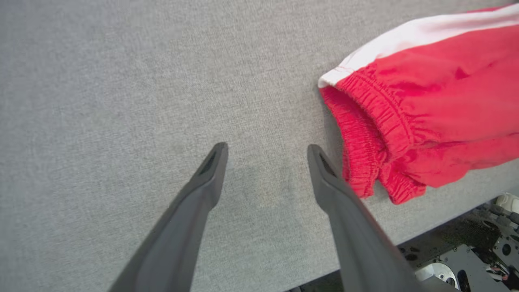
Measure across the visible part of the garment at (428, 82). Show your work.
Real span ≈ 13.5 cm
Endpoints: (412, 20), (455, 180)
Apparent span = √((455 - 412)² + (180 - 20)²) = 166 px
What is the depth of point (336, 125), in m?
0.161
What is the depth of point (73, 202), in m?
0.143
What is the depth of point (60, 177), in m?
0.143
